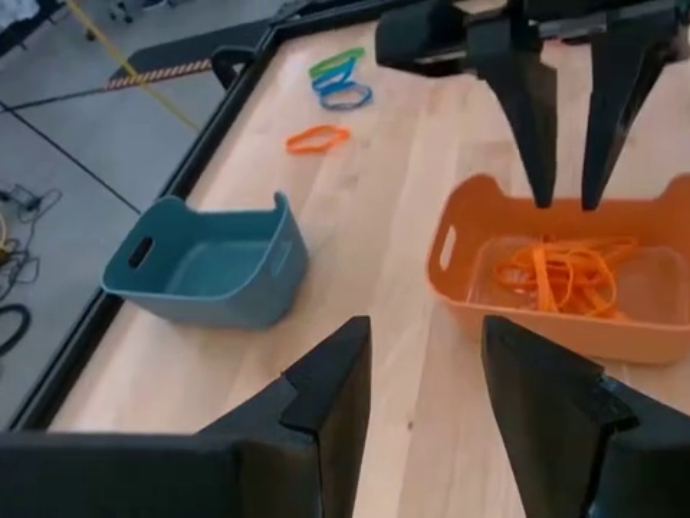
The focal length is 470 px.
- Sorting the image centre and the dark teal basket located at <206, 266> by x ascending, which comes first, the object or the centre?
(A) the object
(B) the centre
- A
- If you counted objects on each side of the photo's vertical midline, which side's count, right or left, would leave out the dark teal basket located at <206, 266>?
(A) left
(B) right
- B
